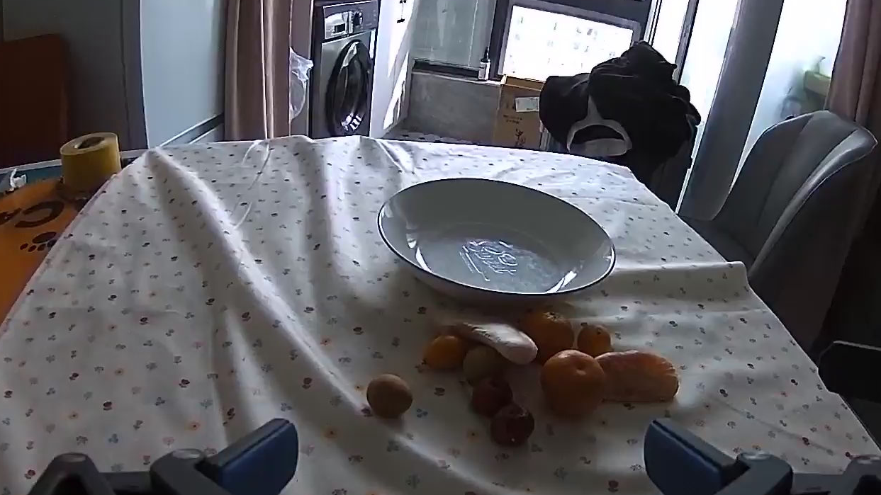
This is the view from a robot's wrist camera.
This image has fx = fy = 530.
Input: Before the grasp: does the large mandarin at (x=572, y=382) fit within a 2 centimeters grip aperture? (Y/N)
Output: N.
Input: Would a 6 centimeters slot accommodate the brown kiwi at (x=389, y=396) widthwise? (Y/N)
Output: Y.
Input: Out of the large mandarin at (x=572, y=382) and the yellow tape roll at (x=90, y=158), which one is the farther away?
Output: The yellow tape roll.
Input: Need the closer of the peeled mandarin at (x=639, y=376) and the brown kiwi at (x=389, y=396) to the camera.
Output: The brown kiwi.
